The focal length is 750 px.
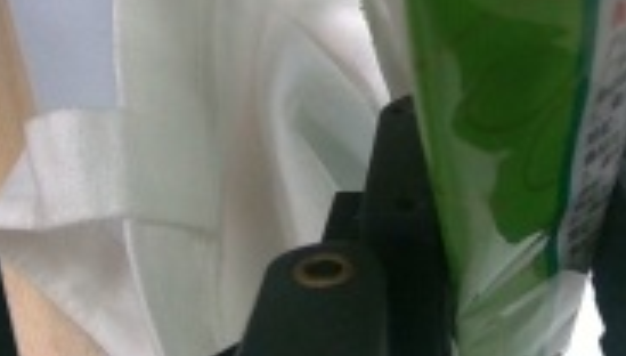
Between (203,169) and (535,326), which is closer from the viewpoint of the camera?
(535,326)

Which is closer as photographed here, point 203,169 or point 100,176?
point 100,176

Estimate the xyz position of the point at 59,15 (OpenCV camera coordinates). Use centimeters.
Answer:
(-9.5, -6.3, 30.4)

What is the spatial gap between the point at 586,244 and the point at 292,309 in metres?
0.035

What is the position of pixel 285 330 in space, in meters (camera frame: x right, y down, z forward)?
(-0.002, 0.013, 0.067)

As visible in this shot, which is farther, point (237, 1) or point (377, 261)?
point (237, 1)

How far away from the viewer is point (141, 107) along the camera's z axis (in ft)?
0.562

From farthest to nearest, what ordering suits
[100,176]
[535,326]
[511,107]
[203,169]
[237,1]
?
[237,1], [203,169], [100,176], [535,326], [511,107]

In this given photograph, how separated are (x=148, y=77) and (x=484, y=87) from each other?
127 mm

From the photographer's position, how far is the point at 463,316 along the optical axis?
0.268 feet

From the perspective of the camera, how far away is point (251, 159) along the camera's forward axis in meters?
0.196

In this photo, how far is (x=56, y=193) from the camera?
0.528ft

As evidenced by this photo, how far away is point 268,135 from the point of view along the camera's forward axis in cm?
19.3

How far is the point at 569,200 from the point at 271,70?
0.140 m

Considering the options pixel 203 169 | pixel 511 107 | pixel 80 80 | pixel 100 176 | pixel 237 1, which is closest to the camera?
pixel 511 107

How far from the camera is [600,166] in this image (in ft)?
0.234

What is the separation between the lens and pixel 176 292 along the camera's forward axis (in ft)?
0.553

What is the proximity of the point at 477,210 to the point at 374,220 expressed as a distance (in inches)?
0.48

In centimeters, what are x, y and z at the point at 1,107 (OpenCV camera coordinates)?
(-11.4, -2.7, 30.2)

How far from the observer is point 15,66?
0.306 m

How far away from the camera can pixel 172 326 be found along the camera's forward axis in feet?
0.545

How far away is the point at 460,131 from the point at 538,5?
0.56 inches

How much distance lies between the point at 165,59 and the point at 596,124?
133 mm
